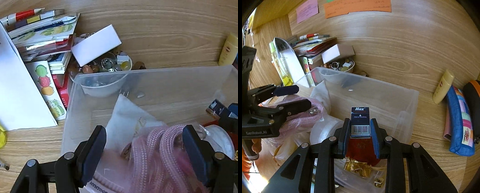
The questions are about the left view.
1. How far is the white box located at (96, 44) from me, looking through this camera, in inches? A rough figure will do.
I'd say 8in.
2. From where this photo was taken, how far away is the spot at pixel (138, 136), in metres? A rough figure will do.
Maybe 0.12m.
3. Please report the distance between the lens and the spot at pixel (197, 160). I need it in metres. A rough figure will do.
It's about 0.07m away.
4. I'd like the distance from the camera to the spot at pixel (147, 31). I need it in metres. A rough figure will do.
The depth is 0.26m.
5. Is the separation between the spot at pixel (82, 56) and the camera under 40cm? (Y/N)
Y
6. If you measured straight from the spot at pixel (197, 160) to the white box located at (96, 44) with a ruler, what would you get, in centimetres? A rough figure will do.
It's about 19cm.
